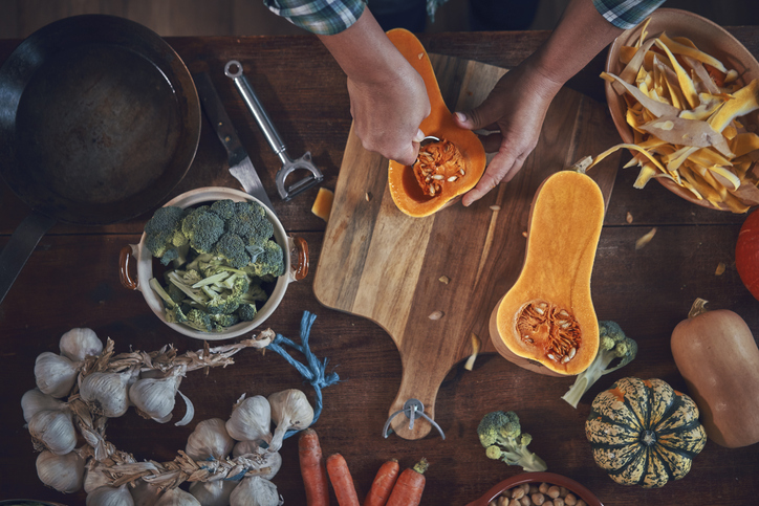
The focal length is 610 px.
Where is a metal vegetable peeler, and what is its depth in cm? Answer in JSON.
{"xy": [274, 138], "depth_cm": 72.8}
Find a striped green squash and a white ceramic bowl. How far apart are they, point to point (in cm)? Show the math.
Striped green squash: pixel (644, 432), depth ≈ 70.2 cm
White ceramic bowl: pixel (200, 197), depth ≈ 68.1 cm
Offset in the image plane ≈ 56.9 cm
Depth offset = 70.2 - 68.1 = 2.1 cm
Distance = √(offset in the image plane² + depth offset²) = √(56.9² + 2.1²) = 56.9 cm
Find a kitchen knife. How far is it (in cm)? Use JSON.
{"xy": [230, 139], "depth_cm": 72.2}
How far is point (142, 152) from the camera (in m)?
0.707
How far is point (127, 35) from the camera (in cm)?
69.9
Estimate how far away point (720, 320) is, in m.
0.704
